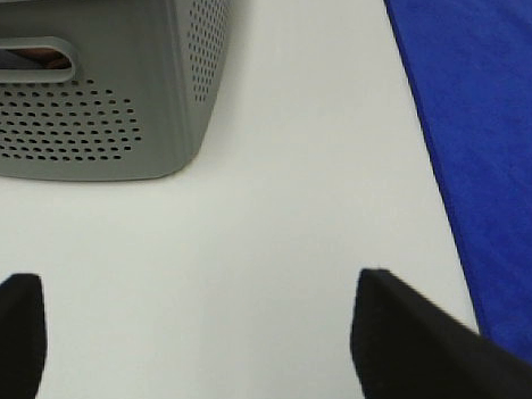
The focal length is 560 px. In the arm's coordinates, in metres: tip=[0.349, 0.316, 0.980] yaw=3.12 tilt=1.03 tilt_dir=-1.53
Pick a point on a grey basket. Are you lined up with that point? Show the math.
Grey basket: pixel (85, 86)
Where the gripper would land if it went straight down: below the image
Gap right in the image ≈ -0.087 m
Gap up in the image ≈ 0.222 m
Image right, in the arm's axes = (cos(yaw), sin(yaw)) = (cos(3.12), sin(3.12)) = (-1.000, 0.022)
Image up, in the arm's axes = (-sin(yaw), cos(yaw)) = (-0.022, -1.000)
Move = gap right × image right + gap up × image up = -0.087 × (-1.000, 0.022) + 0.222 × (-0.022, -1.000) = (0.082, -0.224) m
Goal = tip + move = (0.349, 0.316) + (0.082, -0.224) = (0.431, 0.092) m
Length of the move = √(0.082² + (-0.224)²) = 0.239 m
Lined up (within 0.02 m)? 0.239 ≥ 0.02, so no
